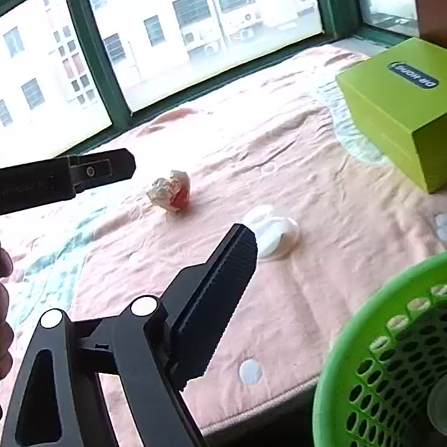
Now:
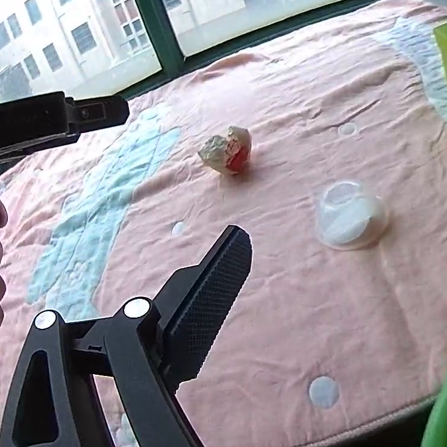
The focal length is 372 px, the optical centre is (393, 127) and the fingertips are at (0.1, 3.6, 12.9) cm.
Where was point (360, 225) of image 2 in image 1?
[276, 241]
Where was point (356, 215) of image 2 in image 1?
[273, 234]
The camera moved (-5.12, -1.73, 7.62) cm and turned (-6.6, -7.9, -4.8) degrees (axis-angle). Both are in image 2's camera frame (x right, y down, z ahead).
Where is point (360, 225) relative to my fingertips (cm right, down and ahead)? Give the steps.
Match in image 1: (276, 241)
Lens distortion: too large to triangulate
Estimated depth ≈ 31.3 cm
Right of the camera ≈ -2.9 cm
Down from the camera ≈ 8.5 cm
From the fingertips = (right, down, depth) - fingertips = (-2.9, 8.5, 31.3) - (0.1, 3.6, 12.9) = (-3.0, 4.9, 18.4) cm
Would the fingertips close on that exact spot? no
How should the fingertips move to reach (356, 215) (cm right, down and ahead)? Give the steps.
Match in image 1: (273, 234)
Lens distortion: too large to triangulate
Estimated depth ≈ 32.5 cm
Right of the camera ≈ -3.3 cm
Down from the camera ≈ 7.9 cm
From the fingertips = (right, down, depth) - fingertips = (-3.3, 7.9, 32.5) - (0.1, 3.6, 12.9) = (-3.4, 4.3, 19.6) cm
Would the fingertips close on that exact spot? no
